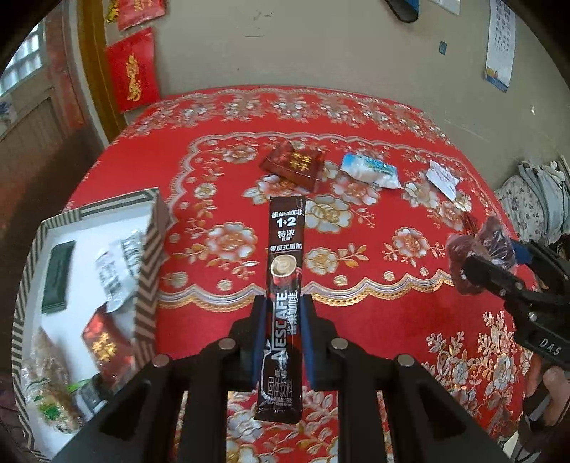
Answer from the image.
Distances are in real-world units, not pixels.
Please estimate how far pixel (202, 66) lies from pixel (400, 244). Between pixel (202, 66) and pixel (400, 244), the distance is 640 mm.
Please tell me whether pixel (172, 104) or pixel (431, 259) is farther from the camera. Of pixel (172, 104) and pixel (431, 259), the camera is farther from pixel (172, 104).
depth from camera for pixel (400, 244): The scene depth at pixel (400, 244) is 213 mm.
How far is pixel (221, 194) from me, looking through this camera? Pixel (221, 194) has a depth from the camera of 238 mm.
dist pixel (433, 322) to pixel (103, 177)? The actual distance between pixel (433, 322) and pixel (103, 177) is close to 490 mm.
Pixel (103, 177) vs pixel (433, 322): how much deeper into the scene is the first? The additional distance from the camera to pixel (103, 177), beyond pixel (433, 322), is 95 mm.
